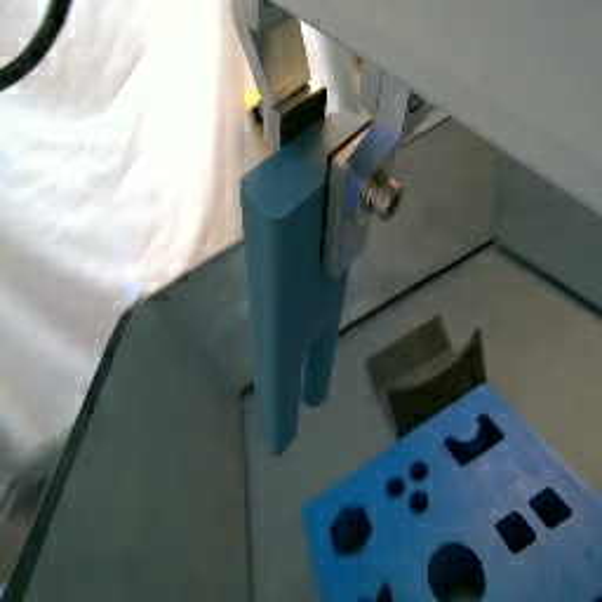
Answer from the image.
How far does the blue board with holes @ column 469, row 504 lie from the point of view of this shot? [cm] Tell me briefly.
Around 32.6 centimetres.
